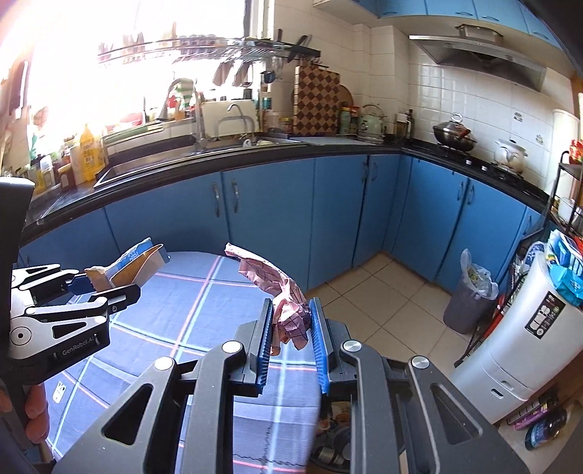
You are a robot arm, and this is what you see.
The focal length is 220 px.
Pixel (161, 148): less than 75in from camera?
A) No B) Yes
B) Yes
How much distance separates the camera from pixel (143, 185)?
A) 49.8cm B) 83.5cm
A) 49.8cm
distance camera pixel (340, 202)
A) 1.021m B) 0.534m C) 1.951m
A) 1.021m
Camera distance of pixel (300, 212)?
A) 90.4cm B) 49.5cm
A) 90.4cm
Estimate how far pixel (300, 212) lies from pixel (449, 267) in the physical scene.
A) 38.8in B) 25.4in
A) 38.8in
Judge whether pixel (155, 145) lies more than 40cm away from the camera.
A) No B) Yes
B) Yes
